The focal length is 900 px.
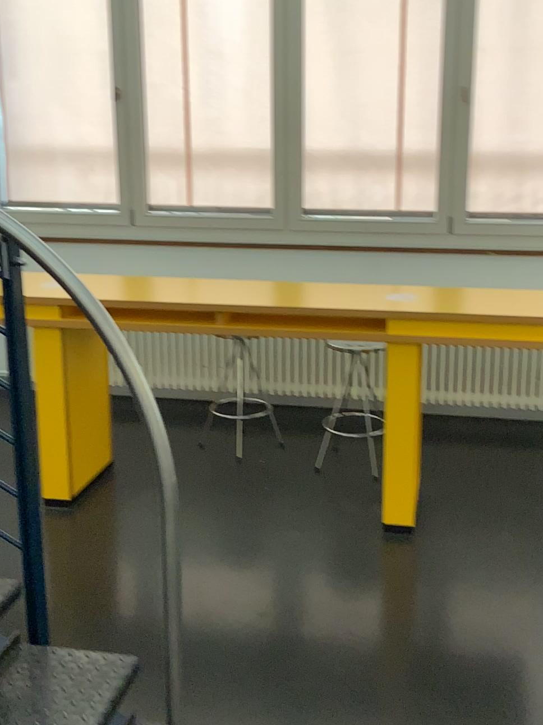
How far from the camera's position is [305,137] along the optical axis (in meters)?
4.75

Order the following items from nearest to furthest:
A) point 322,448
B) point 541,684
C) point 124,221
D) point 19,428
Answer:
point 19,428
point 541,684
point 322,448
point 124,221

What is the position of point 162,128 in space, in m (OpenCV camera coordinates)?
(-0.61, -1.30, 4.96)

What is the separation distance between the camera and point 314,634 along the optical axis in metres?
2.84

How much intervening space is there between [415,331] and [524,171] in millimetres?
1800

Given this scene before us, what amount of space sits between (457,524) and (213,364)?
71.0 inches

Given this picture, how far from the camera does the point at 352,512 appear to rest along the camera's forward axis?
3.68 meters

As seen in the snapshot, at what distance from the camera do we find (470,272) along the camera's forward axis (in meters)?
4.66

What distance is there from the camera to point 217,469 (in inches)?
162

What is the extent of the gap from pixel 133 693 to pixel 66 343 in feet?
5.70

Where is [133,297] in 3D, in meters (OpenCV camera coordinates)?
(-0.56, -0.27, 3.69)

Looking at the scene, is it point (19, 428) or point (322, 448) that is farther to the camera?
point (322, 448)

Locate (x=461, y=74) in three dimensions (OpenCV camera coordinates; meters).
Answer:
(0.97, -1.48, 4.49)

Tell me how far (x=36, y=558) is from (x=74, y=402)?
5.62ft

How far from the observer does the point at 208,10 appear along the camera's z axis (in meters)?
4.74

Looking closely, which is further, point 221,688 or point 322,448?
point 322,448

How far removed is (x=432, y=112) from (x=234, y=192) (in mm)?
1165

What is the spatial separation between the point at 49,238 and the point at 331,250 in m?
1.53

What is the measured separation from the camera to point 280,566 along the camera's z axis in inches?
128

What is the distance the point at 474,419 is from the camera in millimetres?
4614

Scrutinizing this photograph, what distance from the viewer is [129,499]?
384 centimetres

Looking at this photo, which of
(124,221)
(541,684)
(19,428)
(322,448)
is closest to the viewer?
(19,428)
